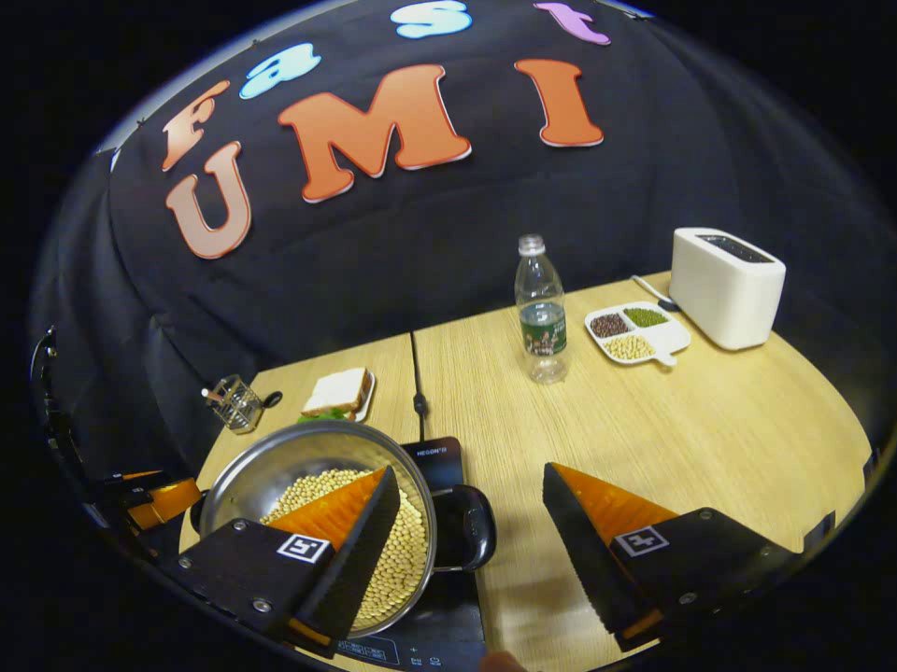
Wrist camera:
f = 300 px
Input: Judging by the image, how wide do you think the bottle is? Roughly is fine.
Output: 60 mm.
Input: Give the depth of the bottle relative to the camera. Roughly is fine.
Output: 343 mm.
